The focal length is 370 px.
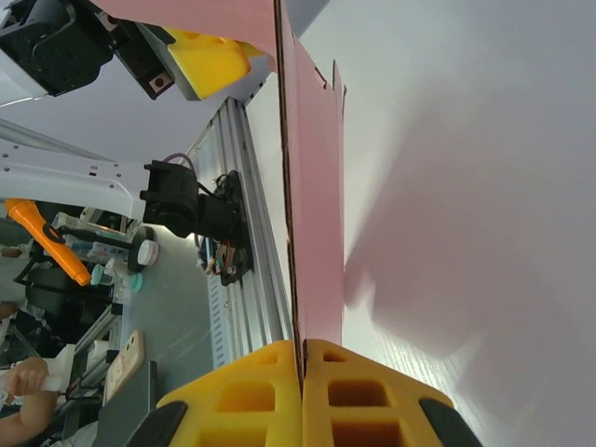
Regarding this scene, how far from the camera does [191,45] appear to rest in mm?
191

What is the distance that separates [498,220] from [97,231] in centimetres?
82.5

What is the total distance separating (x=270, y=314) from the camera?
44.9 centimetres

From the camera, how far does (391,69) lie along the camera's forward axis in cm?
41.6

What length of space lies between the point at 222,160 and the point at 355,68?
12.54 inches

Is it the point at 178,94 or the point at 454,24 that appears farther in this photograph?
the point at 178,94

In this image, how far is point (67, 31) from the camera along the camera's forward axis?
0.849 ft

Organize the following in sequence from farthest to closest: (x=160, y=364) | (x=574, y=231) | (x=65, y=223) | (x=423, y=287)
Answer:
(x=65, y=223) > (x=160, y=364) > (x=423, y=287) > (x=574, y=231)

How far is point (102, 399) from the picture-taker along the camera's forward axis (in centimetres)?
75.6

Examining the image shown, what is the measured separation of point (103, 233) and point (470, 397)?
0.82 m

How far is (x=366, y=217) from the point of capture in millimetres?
381

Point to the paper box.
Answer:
(317, 205)

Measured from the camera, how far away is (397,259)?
33.8 cm

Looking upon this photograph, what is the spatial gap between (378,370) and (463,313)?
23.5cm

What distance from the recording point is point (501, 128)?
298 mm

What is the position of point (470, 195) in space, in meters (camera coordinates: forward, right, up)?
(0.302, 0.143, 0.023)

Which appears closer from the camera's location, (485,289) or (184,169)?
(485,289)

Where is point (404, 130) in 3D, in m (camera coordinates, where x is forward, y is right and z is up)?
(0.375, 0.108, 0.095)
